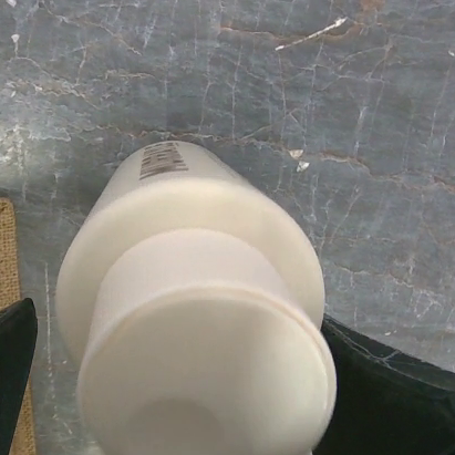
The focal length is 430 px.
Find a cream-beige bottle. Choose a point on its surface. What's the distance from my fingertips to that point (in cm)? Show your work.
Where the fingertips would meet: at (158, 315), depth ~ 14.9 cm
Cream-beige bottle: at (189, 292), depth ~ 6.9 cm
Forward = object depth - fingertip depth = 6.9 - 14.9 = -8.0 cm
Right of the fingertips ~ 0.6 cm
Down from the fingertips ~ -1.3 cm
Distance = sqrt(forward**2 + right**2 + down**2) = sqrt((-8.0)**2 + 0.6**2 + (-1.3)**2) = 8.1 cm
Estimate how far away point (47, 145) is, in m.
0.211
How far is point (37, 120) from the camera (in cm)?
20.7
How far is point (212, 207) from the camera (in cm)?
9.6
